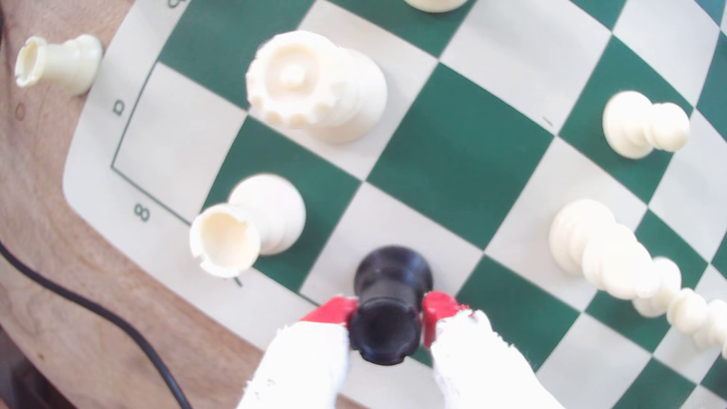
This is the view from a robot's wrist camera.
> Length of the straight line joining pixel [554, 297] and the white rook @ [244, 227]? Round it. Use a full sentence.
Taking depth into account, pixel [554, 297] and the white rook @ [244, 227] are 9cm apart.
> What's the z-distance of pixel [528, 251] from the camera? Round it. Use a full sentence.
From the look of it, pixel [528, 251] is 12cm from the camera.
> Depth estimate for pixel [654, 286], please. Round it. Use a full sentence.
The estimated depth of pixel [654, 286] from the camera is 8cm.
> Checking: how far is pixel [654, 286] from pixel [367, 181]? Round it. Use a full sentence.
The straight-line distance between pixel [654, 286] and pixel [367, 181] is 8cm.
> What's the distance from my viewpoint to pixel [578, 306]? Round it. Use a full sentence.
The depth at pixel [578, 306] is 12cm.
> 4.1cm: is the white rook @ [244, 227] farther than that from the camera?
yes
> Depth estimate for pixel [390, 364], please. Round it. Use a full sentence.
In camera coordinates, pixel [390, 364] has a depth of 10cm.
